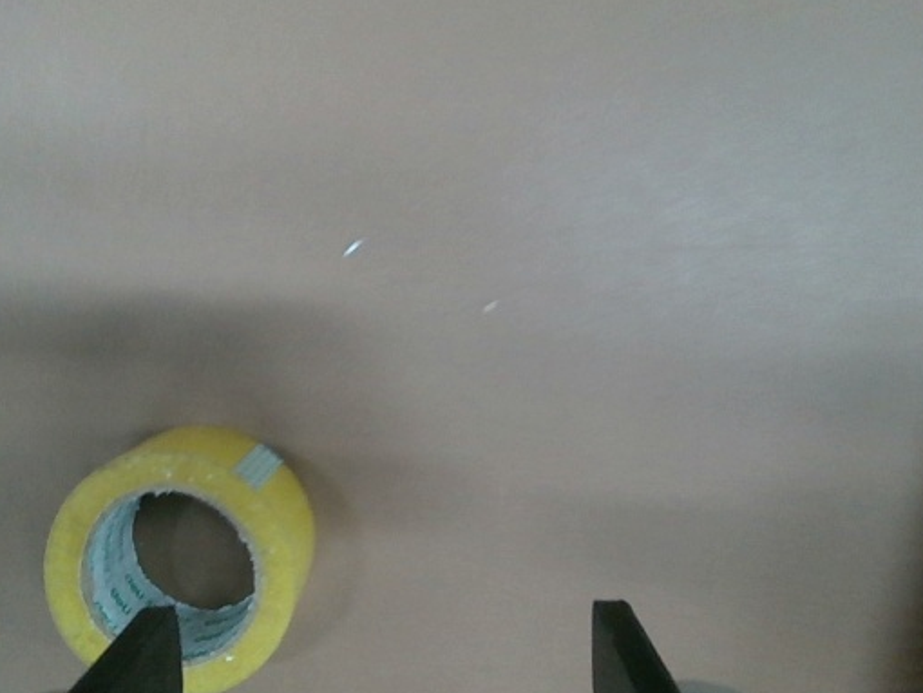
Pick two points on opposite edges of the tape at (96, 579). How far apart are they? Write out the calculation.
Actual size ~ 10.4 cm
Edge pixels: (60, 511), (297, 595)
Size in pixels = sqrt((297 - 60)**2 + (595 - 511)**2) = 251 px
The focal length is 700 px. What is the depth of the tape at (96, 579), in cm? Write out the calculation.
Distance from the camera = focal length * actual size / size in pixels = 700 * 10.4 / 251 = 29.0 cm
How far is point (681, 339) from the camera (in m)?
0.32
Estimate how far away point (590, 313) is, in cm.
32.3
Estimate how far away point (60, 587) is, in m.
0.29
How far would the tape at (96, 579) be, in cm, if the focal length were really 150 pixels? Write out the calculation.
Distance from the camera = focal length * actual size / size in pixels = 150 * 10.4 / 251 = 6.2 cm
